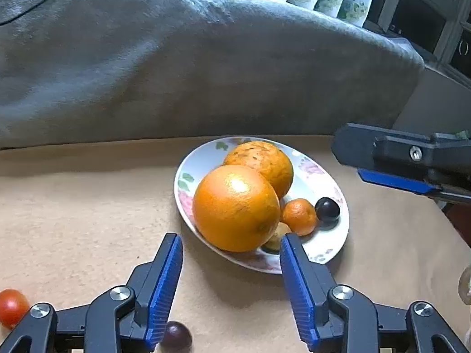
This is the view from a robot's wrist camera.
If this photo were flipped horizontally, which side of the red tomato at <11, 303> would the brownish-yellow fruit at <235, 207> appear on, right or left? left
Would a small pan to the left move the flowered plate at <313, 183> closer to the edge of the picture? yes
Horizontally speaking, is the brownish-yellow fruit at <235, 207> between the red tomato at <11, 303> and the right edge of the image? yes
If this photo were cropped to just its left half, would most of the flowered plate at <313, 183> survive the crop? no
